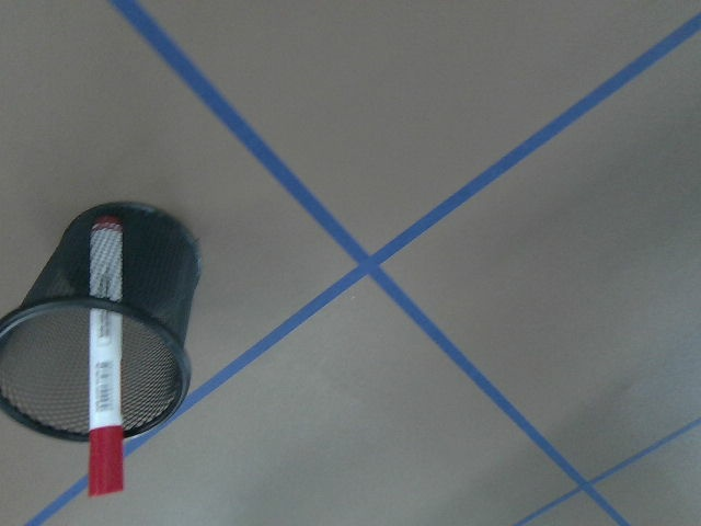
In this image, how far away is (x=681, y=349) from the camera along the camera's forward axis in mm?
453

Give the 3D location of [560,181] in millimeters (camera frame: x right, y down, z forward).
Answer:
(139, -56, 337)

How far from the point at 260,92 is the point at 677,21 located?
0.792 ft

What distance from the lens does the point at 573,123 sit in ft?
1.032

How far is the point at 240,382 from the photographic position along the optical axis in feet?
1.289

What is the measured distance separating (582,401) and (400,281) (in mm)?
239

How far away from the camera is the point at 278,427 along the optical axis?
427 millimetres

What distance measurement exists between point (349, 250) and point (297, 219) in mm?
43

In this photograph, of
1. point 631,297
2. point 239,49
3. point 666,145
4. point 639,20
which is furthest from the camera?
point 631,297

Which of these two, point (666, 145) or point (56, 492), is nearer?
point (666, 145)

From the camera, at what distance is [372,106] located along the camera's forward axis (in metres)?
0.289

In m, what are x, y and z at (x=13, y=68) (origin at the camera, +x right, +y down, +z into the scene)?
(-0.168, -0.098, 0.252)

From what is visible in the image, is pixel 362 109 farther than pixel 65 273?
Yes

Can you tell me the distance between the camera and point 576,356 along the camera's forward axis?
17.17 inches

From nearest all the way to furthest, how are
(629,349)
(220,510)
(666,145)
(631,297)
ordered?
(666,145), (631,297), (629,349), (220,510)

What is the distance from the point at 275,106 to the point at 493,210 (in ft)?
0.519

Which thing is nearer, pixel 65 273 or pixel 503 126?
pixel 65 273

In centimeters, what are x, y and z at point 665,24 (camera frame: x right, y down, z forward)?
(18.0, -13.8, 28.9)

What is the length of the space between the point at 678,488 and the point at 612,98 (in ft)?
1.671

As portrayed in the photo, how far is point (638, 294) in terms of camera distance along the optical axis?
0.406 metres

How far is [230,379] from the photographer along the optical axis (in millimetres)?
390

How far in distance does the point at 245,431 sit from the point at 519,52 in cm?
34.5

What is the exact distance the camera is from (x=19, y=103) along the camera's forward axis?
26.1 cm
